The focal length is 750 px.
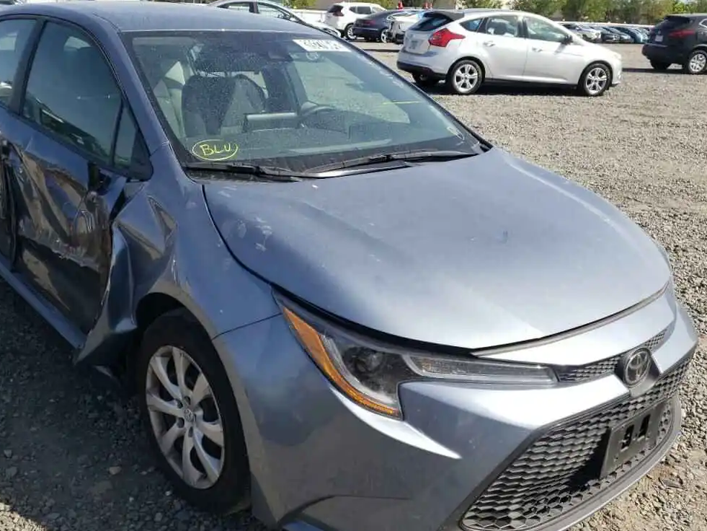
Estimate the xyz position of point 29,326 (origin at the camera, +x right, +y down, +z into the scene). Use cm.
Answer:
(-171, 32, 384)

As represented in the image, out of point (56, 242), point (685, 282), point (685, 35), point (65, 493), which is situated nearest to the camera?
point (65, 493)

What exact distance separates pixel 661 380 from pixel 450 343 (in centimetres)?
79

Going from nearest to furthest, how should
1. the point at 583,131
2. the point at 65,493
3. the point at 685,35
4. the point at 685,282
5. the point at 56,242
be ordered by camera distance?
the point at 65,493, the point at 56,242, the point at 685,282, the point at 583,131, the point at 685,35

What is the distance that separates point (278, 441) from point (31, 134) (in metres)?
2.04

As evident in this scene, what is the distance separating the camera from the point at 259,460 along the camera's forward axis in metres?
2.16

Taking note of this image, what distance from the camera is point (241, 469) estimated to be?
2.28m

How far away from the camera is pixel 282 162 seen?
110 inches

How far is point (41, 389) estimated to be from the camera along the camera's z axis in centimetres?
328

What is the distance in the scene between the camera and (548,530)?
220 cm

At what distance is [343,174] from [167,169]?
25.6 inches

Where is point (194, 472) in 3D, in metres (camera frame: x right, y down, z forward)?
(-0.54, 0.71, 2.50)

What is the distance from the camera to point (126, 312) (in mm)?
2653

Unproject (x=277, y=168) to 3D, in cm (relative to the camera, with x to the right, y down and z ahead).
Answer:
(-28, -36, 273)

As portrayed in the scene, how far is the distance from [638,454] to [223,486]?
135 cm

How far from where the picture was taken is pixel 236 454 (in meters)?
2.27

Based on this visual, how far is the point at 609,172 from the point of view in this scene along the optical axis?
805 cm

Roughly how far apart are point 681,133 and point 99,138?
9.63m

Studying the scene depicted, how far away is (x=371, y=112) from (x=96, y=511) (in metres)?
1.98

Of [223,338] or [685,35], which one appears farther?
[685,35]

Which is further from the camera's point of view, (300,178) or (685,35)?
(685,35)

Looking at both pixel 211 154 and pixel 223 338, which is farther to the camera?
pixel 211 154

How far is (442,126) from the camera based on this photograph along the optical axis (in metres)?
3.50
